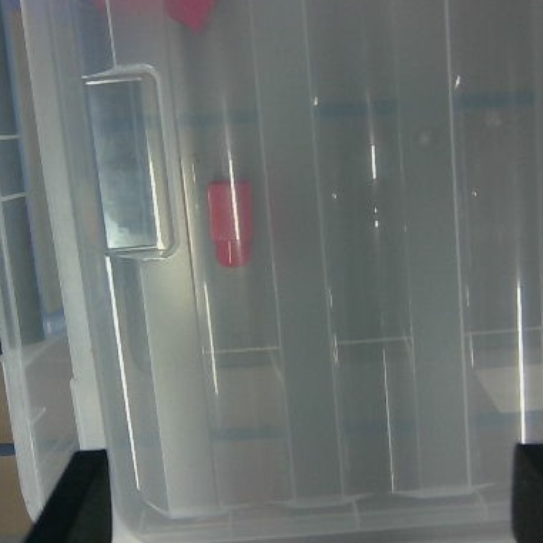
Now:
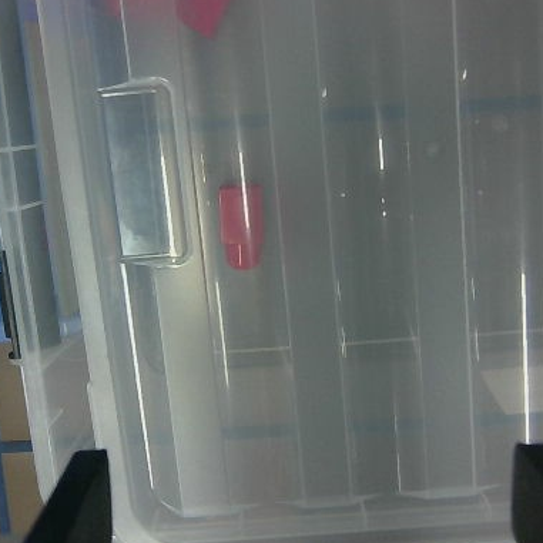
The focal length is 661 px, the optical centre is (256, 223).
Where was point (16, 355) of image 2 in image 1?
out of view
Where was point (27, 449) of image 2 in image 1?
[11, 452]
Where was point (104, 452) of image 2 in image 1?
on the gripper
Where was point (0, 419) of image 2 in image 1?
out of view
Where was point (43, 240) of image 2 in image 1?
[25, 233]
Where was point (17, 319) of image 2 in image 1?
out of view
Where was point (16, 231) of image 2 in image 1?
out of view
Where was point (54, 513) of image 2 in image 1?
on the gripper
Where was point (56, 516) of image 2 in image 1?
on the gripper
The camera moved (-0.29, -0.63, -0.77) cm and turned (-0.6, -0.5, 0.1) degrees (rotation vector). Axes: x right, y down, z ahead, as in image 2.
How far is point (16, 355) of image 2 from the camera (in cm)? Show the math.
Same point in image 1: out of view, so can't triangulate
Estimated depth ~ 31.5 cm
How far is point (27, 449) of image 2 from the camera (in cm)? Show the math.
Same point in image 1: (11, 452)
Lens distortion: small
Without the rotation = (11, 452) rotated by (0.6, 0.5, -0.1) degrees = (19, 444)
Disparity in x = 19 - 27 = -8 px, too small to triangulate
Estimated depth ~ 50.8 cm
